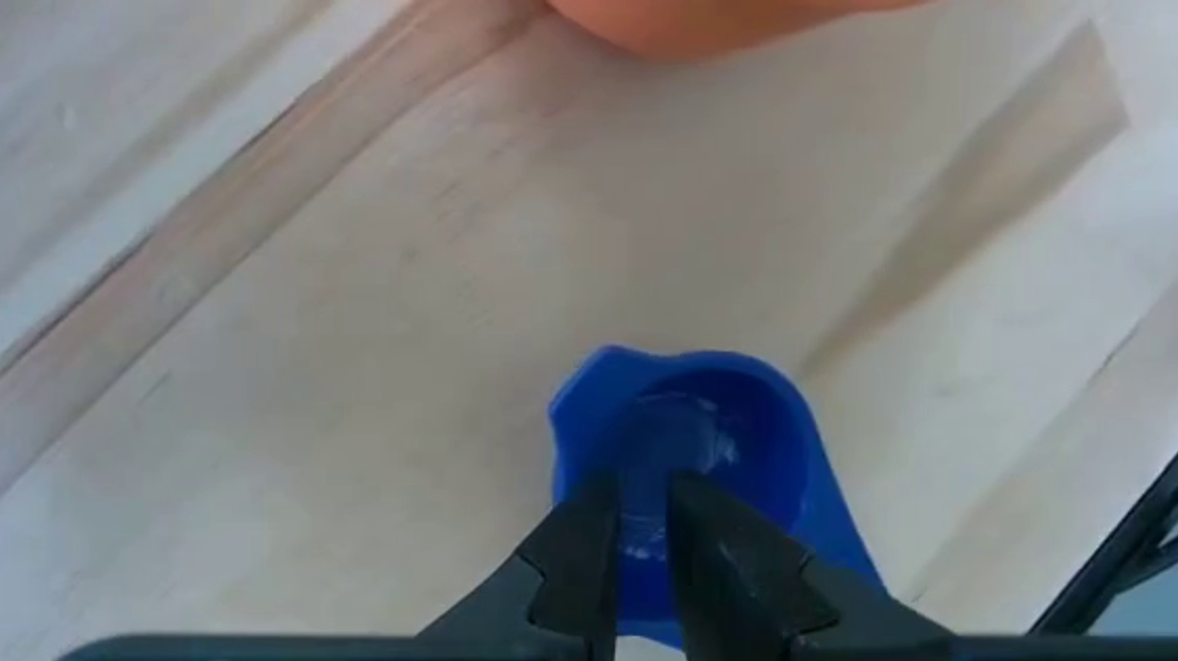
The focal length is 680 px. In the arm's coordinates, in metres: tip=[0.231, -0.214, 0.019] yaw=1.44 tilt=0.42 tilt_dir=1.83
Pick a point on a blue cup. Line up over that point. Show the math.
Blue cup: at (695, 411)
Where the gripper would land: (601, 465)
Gap right in the image ≈ 0.022 m
Gap up in the image ≈ 0.007 m
Image right, in the arm's axes = (cos(yaw), sin(yaw)) = (cos(1.44), sin(1.44)) = (0.130, 0.991)
Image up, in the arm's axes = (-sin(yaw), cos(yaw)) = (-0.991, 0.130)
Move = gap right × image right + gap up × image up = 0.022 × (0.130, 0.991) + 0.007 × (-0.991, 0.130) = (-0.004, 0.023) m
Target = tip + move = (0.231, -0.214) + (-0.004, 0.023) = (0.227, -0.191) m
Distance to move = √((-0.004)² + 0.023²) = 0.023 m
Lined up before moving (within 0.02 m)? 0.023 ≥ 0.02, so no
